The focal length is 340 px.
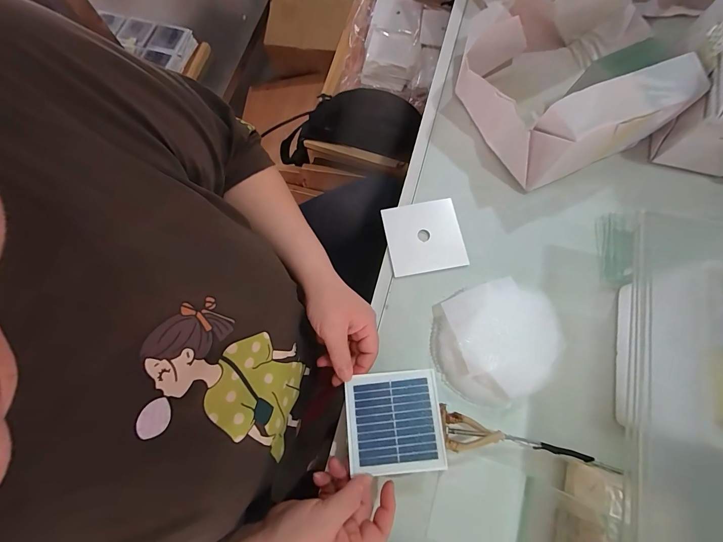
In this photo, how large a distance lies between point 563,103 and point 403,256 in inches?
9.84

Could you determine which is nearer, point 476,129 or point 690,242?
point 690,242

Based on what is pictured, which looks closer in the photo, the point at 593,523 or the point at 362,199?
the point at 593,523

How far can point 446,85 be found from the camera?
517 millimetres

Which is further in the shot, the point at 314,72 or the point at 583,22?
the point at 314,72

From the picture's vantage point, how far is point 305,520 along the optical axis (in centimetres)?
28.1

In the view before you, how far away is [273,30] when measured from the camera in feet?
3.590

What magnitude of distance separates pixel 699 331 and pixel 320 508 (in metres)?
0.380

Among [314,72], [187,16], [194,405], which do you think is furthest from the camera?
[187,16]

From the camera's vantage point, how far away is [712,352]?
11.97 inches

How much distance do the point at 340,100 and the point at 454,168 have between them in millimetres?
348

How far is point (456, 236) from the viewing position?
446 mm

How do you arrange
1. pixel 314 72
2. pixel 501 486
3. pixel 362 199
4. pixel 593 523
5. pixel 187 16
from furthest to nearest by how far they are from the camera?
1. pixel 187 16
2. pixel 314 72
3. pixel 362 199
4. pixel 501 486
5. pixel 593 523

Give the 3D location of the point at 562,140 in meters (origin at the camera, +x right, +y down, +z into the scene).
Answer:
(0.230, -0.150, 0.384)

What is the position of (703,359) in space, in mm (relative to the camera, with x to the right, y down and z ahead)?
(315, 82, 309)

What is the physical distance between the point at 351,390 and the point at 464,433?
0.127 m

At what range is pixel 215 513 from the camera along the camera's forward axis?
0.813 feet

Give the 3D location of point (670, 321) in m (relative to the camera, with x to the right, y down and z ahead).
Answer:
(0.302, 0.050, 0.328)

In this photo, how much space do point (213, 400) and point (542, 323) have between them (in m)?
0.339

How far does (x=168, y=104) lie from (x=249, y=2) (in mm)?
1683

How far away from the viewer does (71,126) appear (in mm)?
187

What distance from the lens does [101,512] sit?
186 mm

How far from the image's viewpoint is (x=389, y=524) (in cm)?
30.5
